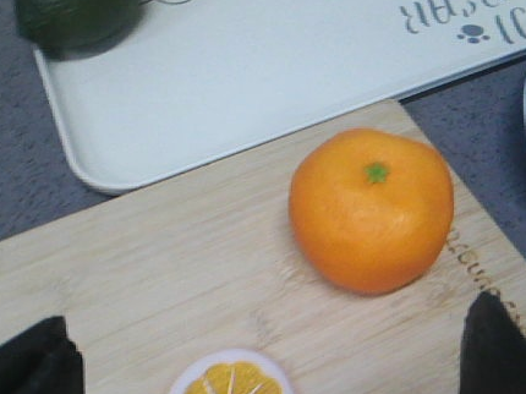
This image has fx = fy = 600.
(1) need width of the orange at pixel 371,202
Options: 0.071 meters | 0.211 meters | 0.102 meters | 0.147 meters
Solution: 0.071 meters
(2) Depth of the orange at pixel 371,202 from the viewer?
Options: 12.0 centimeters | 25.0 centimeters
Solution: 25.0 centimeters
